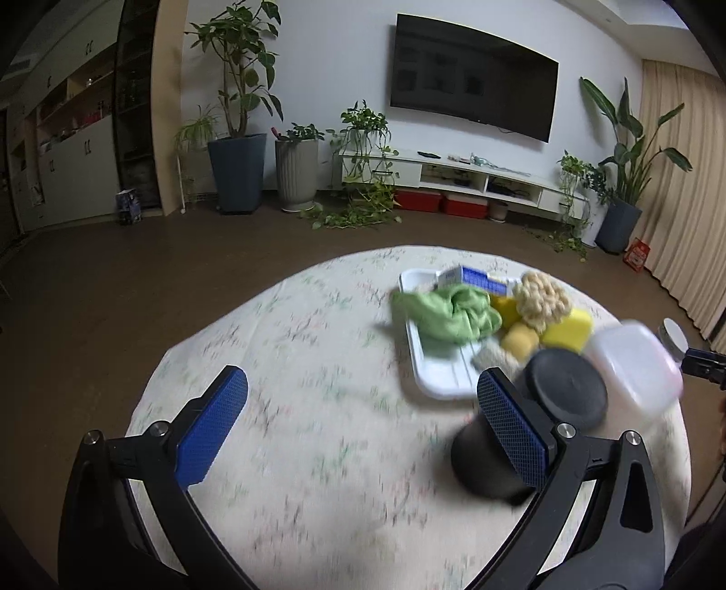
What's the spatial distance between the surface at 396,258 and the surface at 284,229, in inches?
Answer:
~51.4 inches.
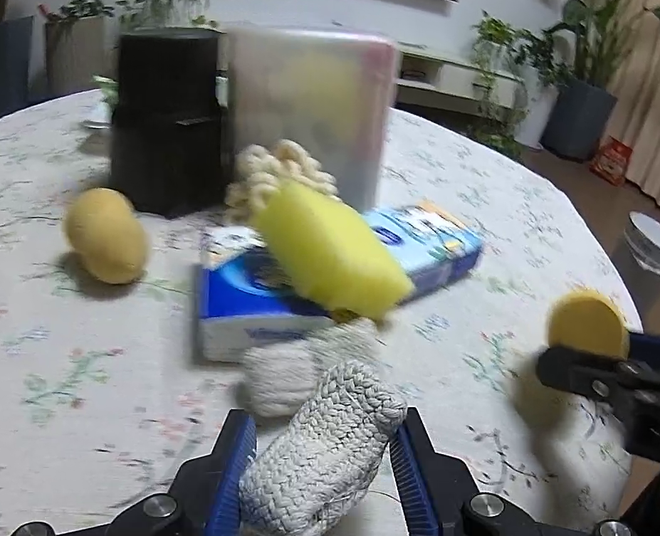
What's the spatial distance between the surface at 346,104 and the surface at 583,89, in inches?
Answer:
~103.7 inches.
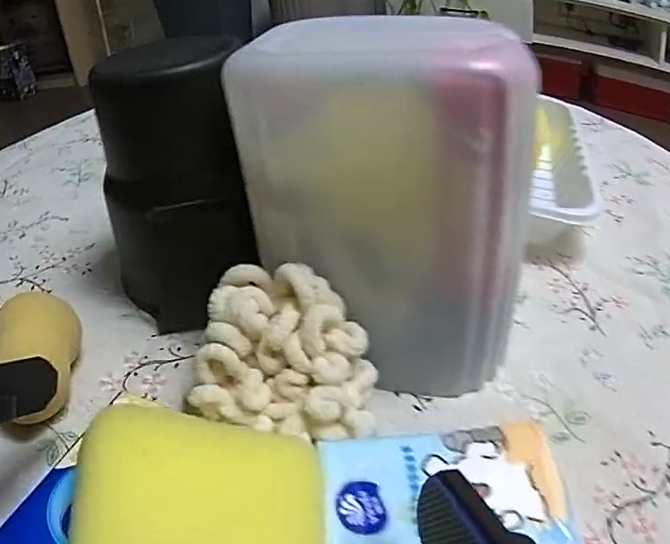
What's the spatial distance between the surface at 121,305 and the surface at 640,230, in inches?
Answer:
~12.1 inches.
